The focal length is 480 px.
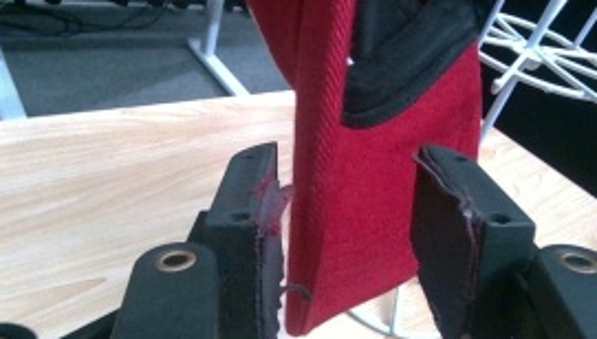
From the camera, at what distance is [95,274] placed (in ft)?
1.038

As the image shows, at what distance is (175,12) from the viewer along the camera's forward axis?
7.353 ft

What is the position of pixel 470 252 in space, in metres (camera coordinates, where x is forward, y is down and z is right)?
(0.078, 0.013, 0.028)

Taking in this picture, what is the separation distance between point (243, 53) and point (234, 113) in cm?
164.0

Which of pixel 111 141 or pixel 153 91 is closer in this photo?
pixel 111 141

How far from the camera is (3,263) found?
30.5 cm

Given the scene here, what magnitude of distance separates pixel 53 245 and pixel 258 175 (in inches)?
11.31

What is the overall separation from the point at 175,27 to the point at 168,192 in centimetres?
187.7

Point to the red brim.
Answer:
(349, 192)

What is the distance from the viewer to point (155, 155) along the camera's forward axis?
0.431m

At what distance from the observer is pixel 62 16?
1.880 m

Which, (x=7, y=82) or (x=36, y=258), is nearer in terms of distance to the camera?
(x=36, y=258)

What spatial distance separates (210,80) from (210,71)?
66 millimetres

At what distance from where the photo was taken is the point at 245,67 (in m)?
2.001

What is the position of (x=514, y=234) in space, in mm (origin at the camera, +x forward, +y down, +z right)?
(74, 10, 34)

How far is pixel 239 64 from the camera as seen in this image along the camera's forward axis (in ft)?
6.545

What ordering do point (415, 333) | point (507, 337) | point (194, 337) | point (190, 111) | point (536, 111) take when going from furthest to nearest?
1. point (536, 111)
2. point (190, 111)
3. point (415, 333)
4. point (507, 337)
5. point (194, 337)

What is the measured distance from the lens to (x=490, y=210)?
3.09 inches
